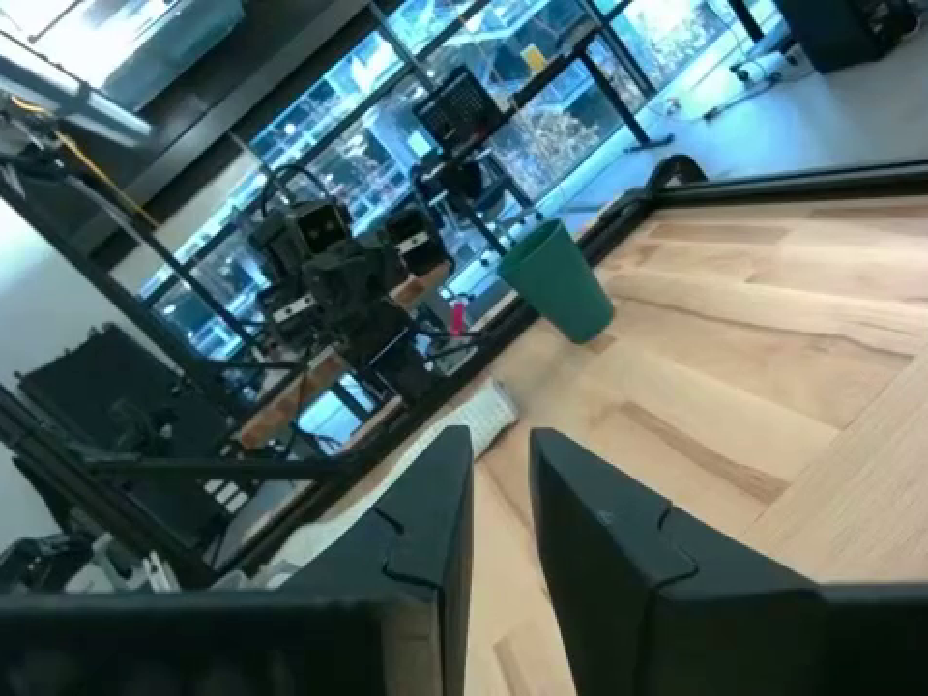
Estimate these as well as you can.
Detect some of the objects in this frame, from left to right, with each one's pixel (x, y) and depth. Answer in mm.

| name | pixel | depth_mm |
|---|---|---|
| white cloth | [492, 408] | 608 |
| green cup | [548, 269] | 589 |

